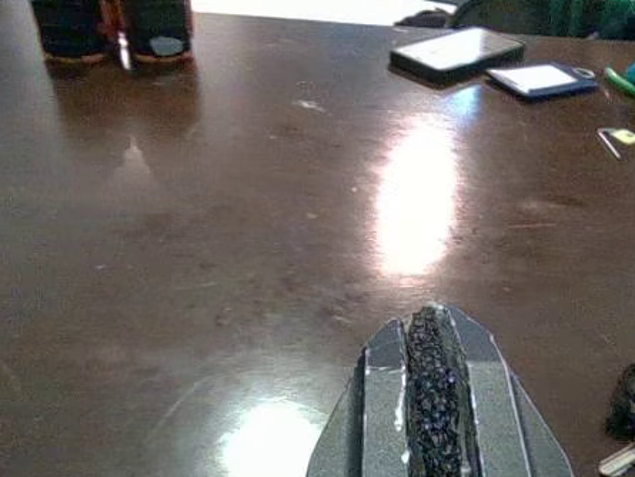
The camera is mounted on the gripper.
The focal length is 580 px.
Is pixel 404,230 in excess of 20 cm from the lens? Yes or no?
yes
What depth would a depth sensor at the camera report for pixel 475,229, in centimetres?
37.1 cm
If you measured from the camera, how much farther would pixel 204,50 be than pixel 271,290, in centimetres?
31.6 cm
Is pixel 578,144 or is pixel 221,39 the farther one from the camera?
pixel 221,39
Tell me the distance from the viewpoint to pixel 250,79. Give it in centimetres.
57.4 cm
Can you measure pixel 578,144 to pixel 475,229, in centimetres?
18.1 cm
Based on this photo, what's the distance between pixel 271,290 and pixel 204,50, in centimetres?
39.8 cm
